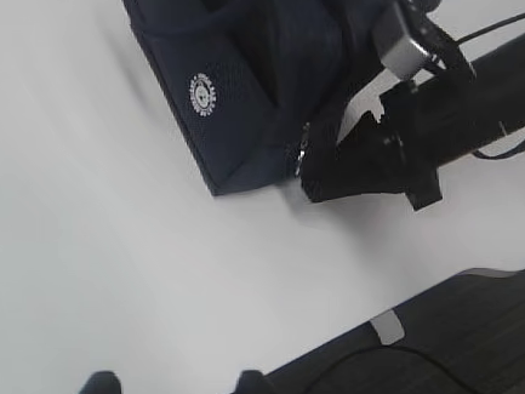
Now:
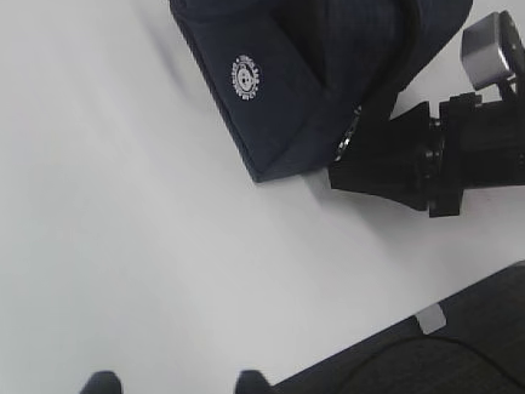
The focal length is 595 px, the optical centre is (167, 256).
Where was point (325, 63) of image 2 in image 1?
[276, 82]
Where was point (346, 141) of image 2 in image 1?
[301, 153]
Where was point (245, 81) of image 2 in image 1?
[202, 98]
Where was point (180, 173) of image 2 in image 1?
[140, 187]
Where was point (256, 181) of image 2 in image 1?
[214, 194]
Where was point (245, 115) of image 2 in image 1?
[203, 131]
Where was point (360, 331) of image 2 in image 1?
[315, 341]
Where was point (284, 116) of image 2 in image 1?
[239, 133]
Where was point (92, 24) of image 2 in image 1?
[55, 40]
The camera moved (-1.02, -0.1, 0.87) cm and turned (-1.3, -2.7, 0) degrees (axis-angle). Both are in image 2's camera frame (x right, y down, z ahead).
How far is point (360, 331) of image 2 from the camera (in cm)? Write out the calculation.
Same point in image 1: (315, 341)
Lens distortion: small
Without the rotation = (315, 341) rotated by (1.3, 2.7, 0) degrees = (345, 328)
Parallax in x = 345 − 360 = -15 px
Pixels from centre = 345 − 167 = 178 px
Depth = (focal length × move right − pixels from centre × move ahead) ÷ parallax = (595 × (-1.02) − 178 × 0.87) ÷ (-15) = (-606.9 − 154.86) ÷ (-15) = -761.76 ÷ (-15) = 50.8 cm
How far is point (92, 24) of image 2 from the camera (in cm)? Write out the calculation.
Same point in image 1: (55, 40)
Lens distortion: small
Without the rotation = (55, 40) rotated by (1.3, 2.7, 0) degrees = (83, 26)
Parallax in x = 83 − 92 = -9 px, too small to triangulate
Depth by eye ≈ 58.1 cm
